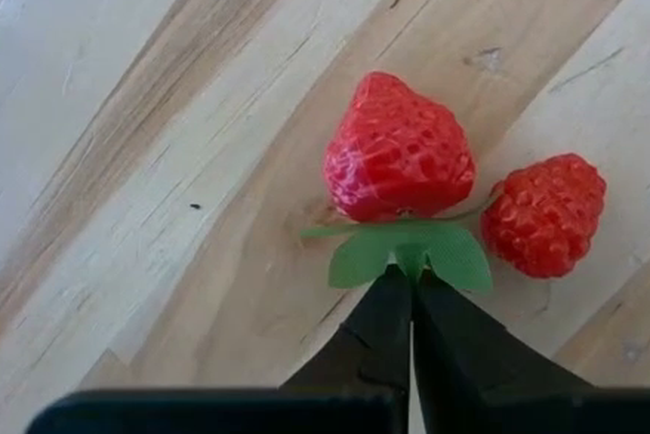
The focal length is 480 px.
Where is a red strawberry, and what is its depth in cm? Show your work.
Position in the image: (397, 162)
Edges: (337, 130), (468, 193)
Span in the image = √((468 - 337)² + (193 - 130)²) = 145 px
True span ≈ 3.0 cm
Depth = focal length × true span / span in the image = 480 × 3.0 / 145 = 9.9 cm
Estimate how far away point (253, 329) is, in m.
0.128
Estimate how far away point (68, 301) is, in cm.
13.7
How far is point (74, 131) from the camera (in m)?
0.132
